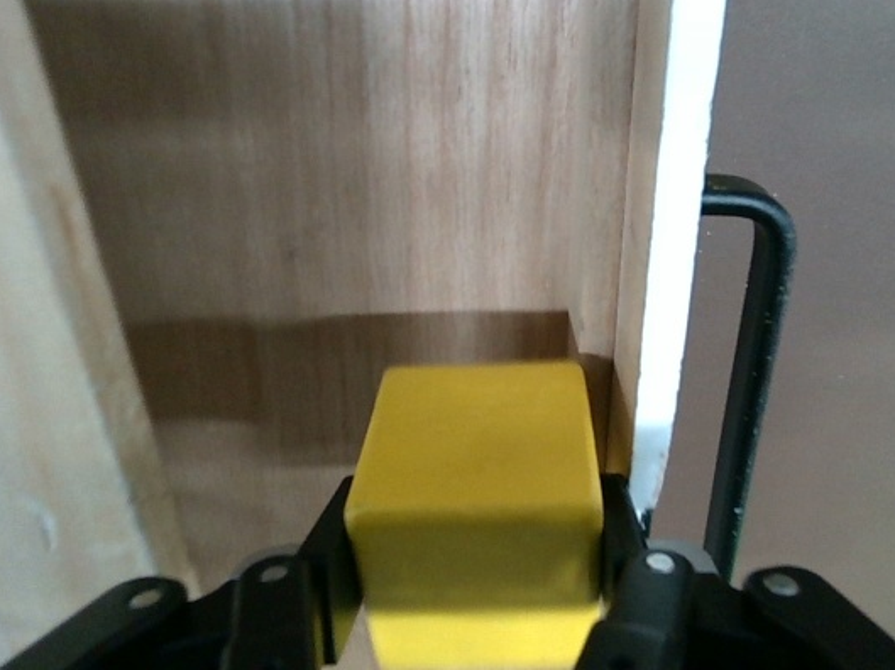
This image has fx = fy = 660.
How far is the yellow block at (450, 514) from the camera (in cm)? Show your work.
Actual size ≈ 5.3 cm
Edge pixels: (345, 516), (601, 513)
Apparent size = √((601 − 345)² + (516 − 513)²) = 256 px
Distance from the camera = focal length × actual size / apparent size = 660 × 5.3 / 256 = 13.7 cm
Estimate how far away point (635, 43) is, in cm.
16.5
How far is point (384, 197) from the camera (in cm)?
19.2
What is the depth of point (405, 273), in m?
0.200
